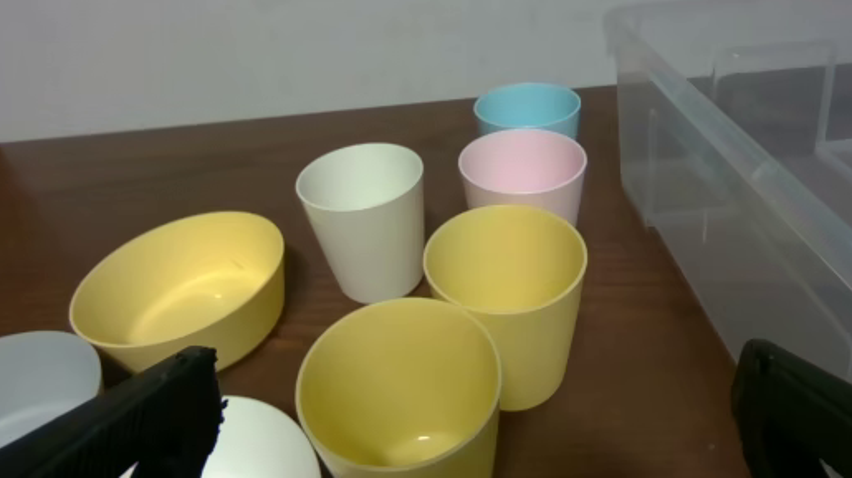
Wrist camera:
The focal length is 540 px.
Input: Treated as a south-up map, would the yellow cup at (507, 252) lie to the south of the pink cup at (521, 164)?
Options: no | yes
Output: no
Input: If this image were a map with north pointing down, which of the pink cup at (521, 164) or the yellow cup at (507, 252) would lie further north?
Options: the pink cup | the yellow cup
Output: the yellow cup
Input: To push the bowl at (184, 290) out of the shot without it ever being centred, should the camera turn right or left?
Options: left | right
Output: right
